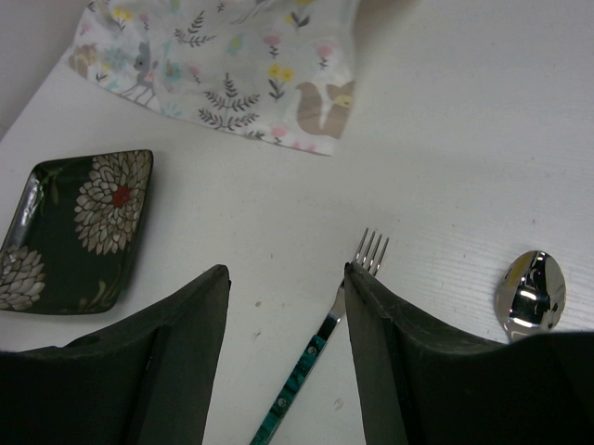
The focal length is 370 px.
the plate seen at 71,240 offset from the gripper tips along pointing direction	180 mm
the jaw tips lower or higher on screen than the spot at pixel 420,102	lower
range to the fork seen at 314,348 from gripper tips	169 mm
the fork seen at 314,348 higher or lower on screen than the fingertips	lower
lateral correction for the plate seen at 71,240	261 mm to the left
